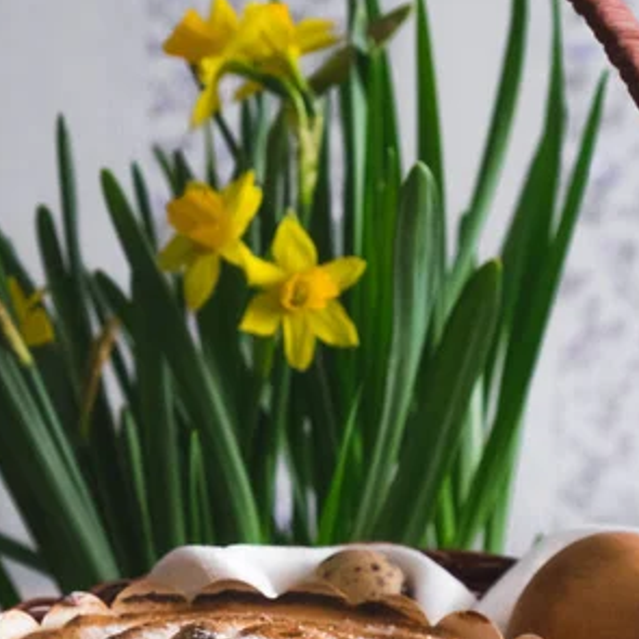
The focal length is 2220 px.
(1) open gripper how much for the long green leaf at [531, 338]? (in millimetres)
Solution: 9 mm
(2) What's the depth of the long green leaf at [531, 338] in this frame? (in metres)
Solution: 0.766 m
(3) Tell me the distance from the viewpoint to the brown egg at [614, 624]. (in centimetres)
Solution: 55.4 cm
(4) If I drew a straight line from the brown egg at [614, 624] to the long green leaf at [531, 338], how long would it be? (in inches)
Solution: 9.1 in
